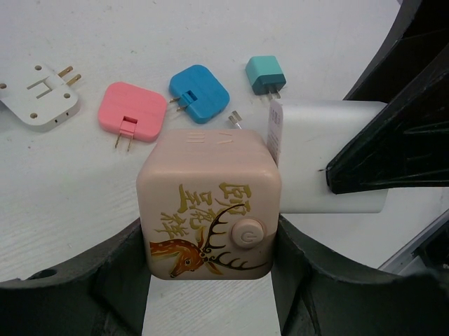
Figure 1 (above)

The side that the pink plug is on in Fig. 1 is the left.
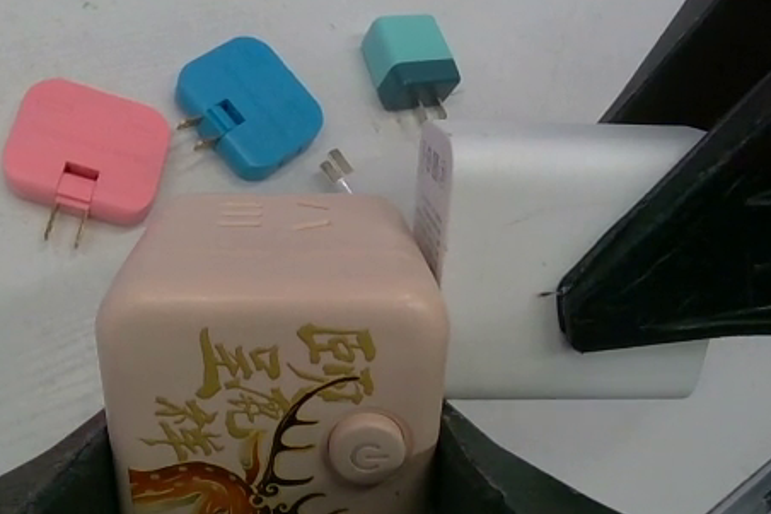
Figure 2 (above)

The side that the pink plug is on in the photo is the left.
